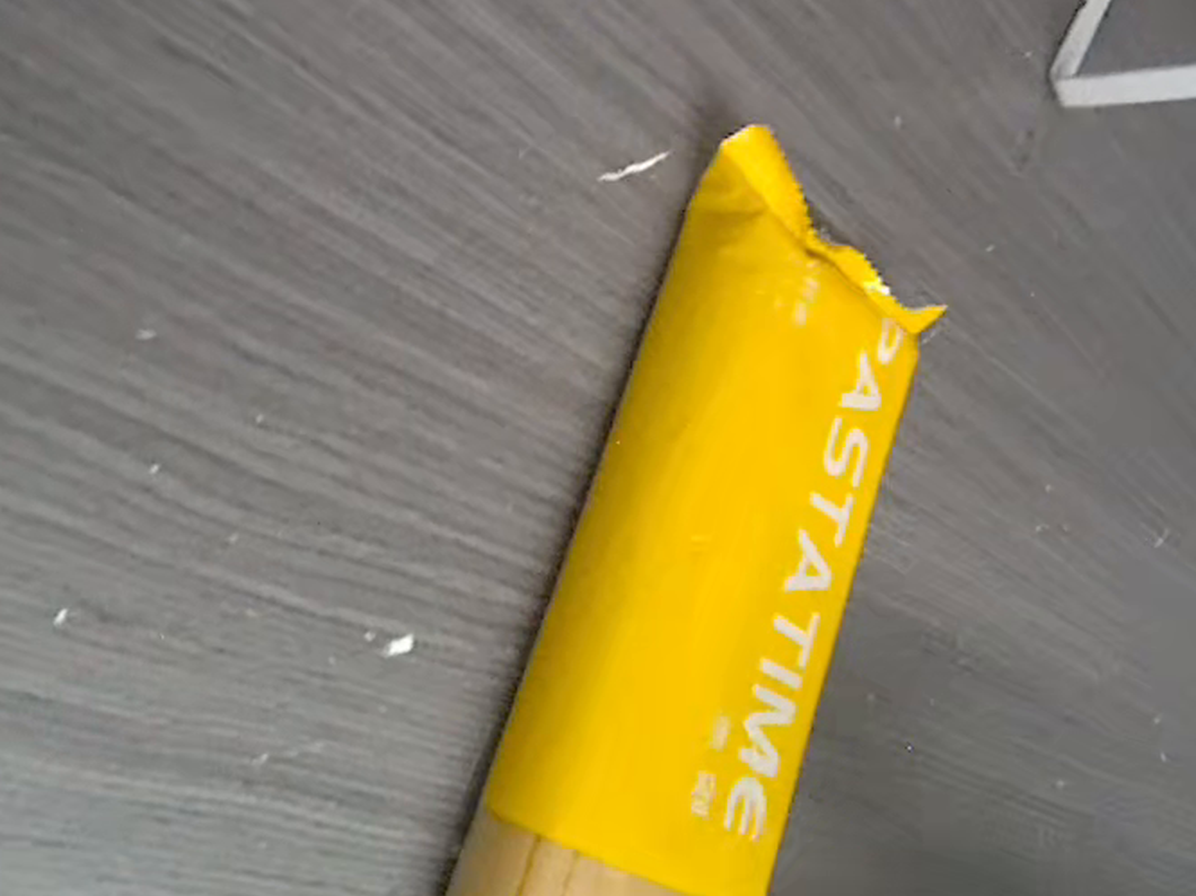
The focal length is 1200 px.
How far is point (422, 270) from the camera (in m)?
0.245
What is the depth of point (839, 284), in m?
0.279
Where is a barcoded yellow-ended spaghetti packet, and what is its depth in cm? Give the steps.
Position in the image: (685, 645)
Opposite edges: (616, 867), (834, 243)
Size in the image = √((834 - 616)² + (867 - 243)²) = 661 px
True size ≈ 13.8 cm
Distance = focal length × true size / size in the image = 1200 × 13.8 / 661 = 25.1 cm
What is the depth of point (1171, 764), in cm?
51.4
